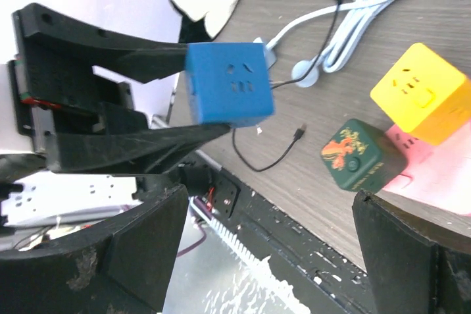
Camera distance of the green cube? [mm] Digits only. 264
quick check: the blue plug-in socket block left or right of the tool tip left
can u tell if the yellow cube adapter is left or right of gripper right
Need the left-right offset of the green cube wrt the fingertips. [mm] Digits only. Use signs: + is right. 87
